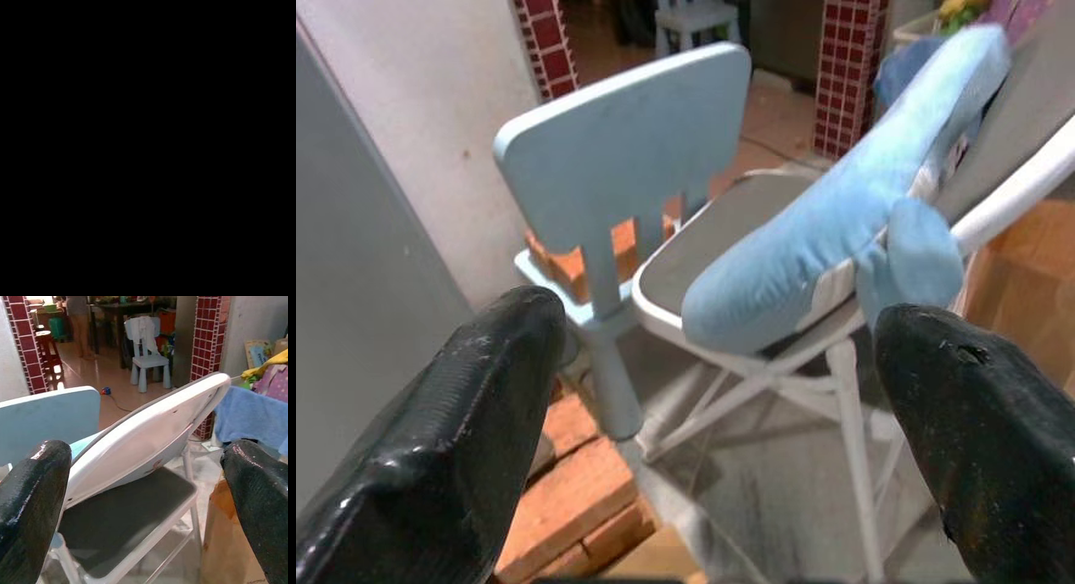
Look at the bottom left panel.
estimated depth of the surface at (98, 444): 283 mm
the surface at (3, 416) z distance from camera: 609 mm
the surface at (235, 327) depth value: 1264 mm
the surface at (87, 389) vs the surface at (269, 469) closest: The surface at (269, 469)
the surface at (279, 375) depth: 1095 mm
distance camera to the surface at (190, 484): 699 mm
